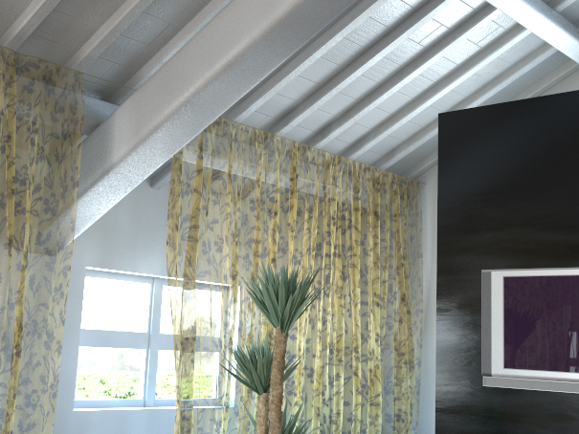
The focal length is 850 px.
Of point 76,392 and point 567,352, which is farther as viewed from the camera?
point 76,392

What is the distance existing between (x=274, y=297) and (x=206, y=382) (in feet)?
24.5

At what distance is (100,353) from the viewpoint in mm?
5814

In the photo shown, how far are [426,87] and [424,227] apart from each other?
4.77ft

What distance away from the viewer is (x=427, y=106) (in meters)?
6.24

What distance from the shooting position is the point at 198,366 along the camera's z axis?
11310mm

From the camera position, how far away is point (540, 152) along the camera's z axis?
4.77 meters

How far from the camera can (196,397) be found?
1126cm

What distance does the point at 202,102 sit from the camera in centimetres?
442

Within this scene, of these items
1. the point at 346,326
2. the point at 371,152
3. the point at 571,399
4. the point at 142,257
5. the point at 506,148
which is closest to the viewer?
the point at 571,399

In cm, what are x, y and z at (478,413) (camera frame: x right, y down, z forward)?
(105, 109, 479)

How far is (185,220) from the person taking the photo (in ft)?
37.6

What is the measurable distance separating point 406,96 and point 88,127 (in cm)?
242

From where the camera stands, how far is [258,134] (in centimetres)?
1163

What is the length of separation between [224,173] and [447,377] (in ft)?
23.4

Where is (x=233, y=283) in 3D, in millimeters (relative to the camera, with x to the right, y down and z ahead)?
(-1083, 1288, 16508)

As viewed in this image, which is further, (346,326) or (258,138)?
(346,326)

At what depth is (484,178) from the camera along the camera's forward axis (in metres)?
4.97

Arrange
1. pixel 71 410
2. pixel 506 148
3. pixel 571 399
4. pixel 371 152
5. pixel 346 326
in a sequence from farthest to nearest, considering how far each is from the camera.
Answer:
pixel 346 326 → pixel 371 152 → pixel 71 410 → pixel 506 148 → pixel 571 399

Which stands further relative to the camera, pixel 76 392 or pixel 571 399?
pixel 76 392

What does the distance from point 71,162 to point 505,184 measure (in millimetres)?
6264

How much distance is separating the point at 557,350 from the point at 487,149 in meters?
1.21

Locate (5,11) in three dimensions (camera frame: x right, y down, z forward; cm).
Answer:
(-144, -104, 420)
